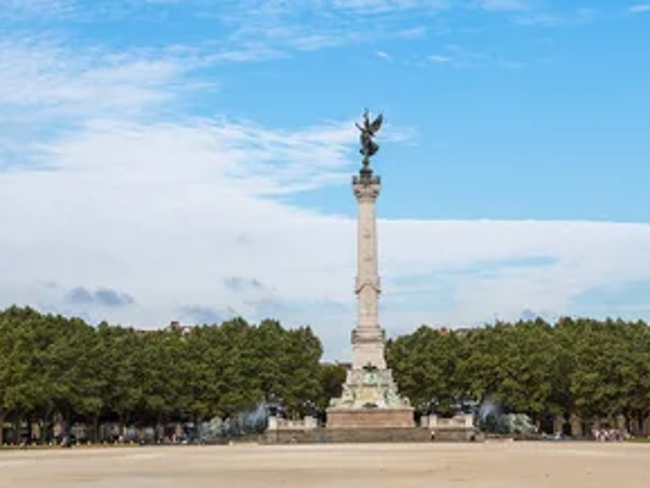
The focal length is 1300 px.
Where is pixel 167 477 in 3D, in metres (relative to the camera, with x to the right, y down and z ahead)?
(-5.71, 8.50, 47.47)

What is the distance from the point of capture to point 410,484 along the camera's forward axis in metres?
40.0

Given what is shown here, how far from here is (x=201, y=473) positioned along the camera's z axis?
50889 millimetres

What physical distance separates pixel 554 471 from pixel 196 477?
44.9ft

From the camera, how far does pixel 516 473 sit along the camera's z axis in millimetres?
47942

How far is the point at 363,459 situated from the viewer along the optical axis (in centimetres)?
6356

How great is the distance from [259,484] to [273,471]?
405 inches

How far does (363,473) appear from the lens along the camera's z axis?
48.2 m

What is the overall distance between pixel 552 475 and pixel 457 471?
197 inches

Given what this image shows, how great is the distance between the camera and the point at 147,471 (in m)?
54.3

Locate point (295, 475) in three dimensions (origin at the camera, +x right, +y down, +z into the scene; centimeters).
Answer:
(-105, 841, 4729)

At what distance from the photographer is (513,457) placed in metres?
66.5

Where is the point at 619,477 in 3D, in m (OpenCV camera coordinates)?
(10.04, 7.97, 44.08)

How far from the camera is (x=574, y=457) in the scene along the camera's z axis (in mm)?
66893

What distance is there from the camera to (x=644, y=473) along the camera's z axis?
47.6m
